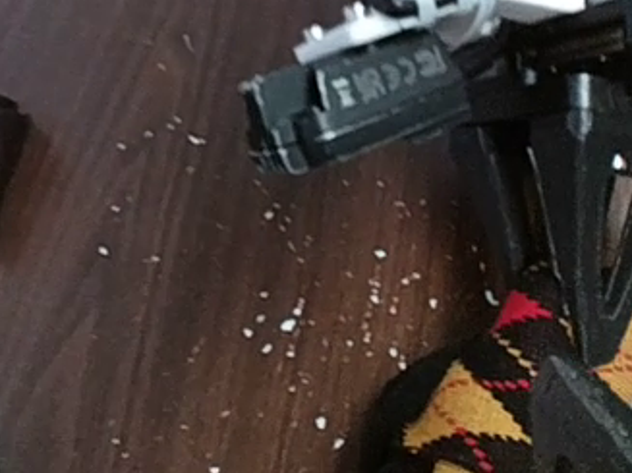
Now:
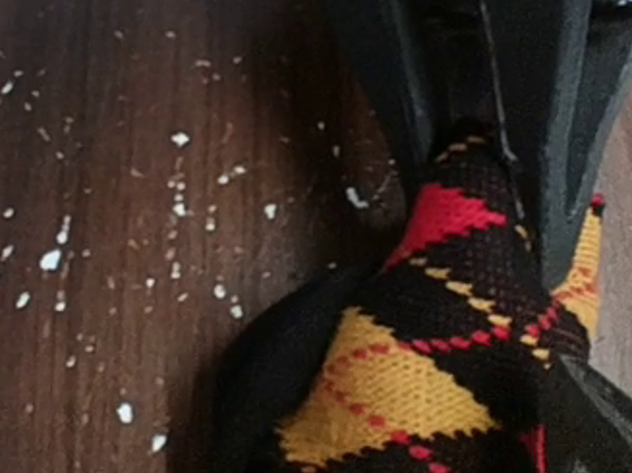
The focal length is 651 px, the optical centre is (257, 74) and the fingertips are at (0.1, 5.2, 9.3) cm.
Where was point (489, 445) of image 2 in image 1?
[516, 445]
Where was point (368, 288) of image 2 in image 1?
[468, 350]
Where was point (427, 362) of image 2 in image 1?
[488, 393]
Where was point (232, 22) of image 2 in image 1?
[421, 176]
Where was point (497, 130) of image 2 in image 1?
[552, 259]
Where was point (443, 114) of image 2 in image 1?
[531, 246]
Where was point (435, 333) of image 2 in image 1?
[497, 377]
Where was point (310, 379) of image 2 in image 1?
[425, 400]
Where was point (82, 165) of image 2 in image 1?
[315, 267]
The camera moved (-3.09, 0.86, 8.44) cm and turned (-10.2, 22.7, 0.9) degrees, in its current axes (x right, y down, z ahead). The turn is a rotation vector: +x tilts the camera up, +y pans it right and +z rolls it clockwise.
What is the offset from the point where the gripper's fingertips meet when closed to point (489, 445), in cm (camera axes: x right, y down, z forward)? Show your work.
Same point in image 1: (516, 445)
Lens distortion: too large to triangulate
Estimated depth ≈ 8.9 cm
Right of the camera ≈ 3.7 cm
Down from the camera ≈ 6.0 cm
From the fingertips = (right, down, depth) − fingertips = (3.7, 6.0, 8.9) − (0.1, 5.2, 9.3) = (3.6, 0.8, -0.4) cm
Would the fingertips close on that exact spot? maybe
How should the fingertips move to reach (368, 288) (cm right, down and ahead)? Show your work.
Same point in image 1: (468, 350)
Lens distortion: too large to triangulate
Estimated depth ≈ 11.4 cm
Right of the camera ≈ 2.0 cm
Down from the camera ≈ 3.9 cm
From the fingertips = (right, down, depth) − fingertips = (2.0, 3.9, 11.4) − (0.1, 5.2, 9.3) = (1.9, -1.3, 2.1) cm
Would the fingertips close on that exact spot? no
